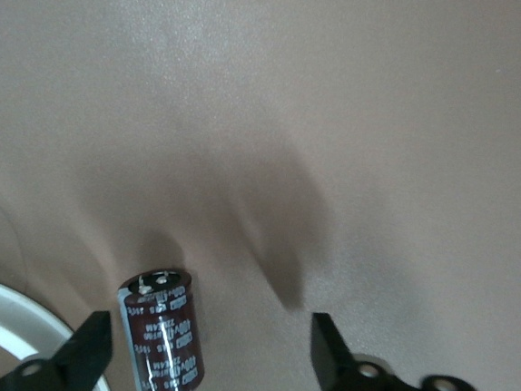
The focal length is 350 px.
To grasp the electrolytic capacitor near (x=163, y=333), the jaws have to slide left.
The electrolytic capacitor near (x=163, y=333) lies at roughly 5 inches from the camera.
